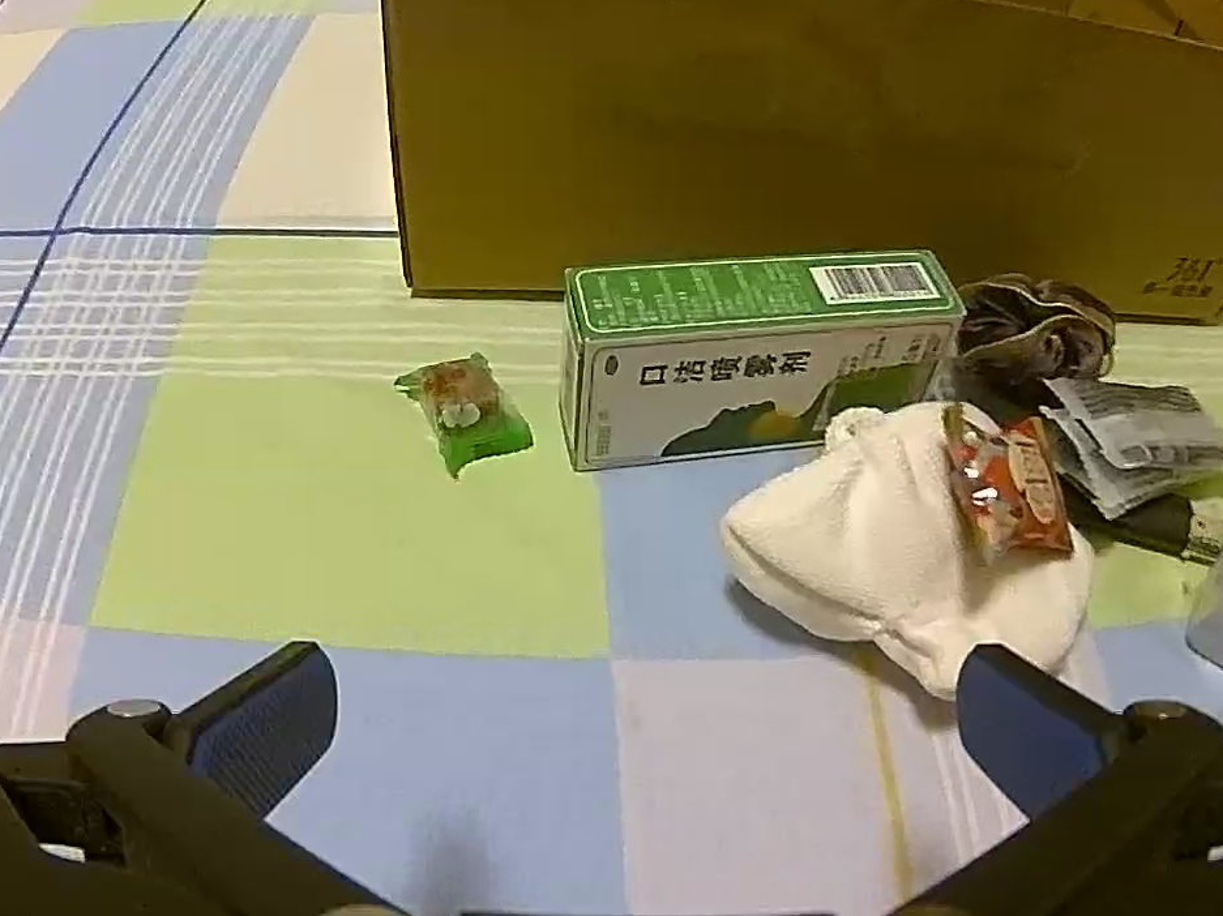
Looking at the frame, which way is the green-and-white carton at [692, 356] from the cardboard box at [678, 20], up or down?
down
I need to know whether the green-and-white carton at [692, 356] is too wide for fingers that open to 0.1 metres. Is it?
nope
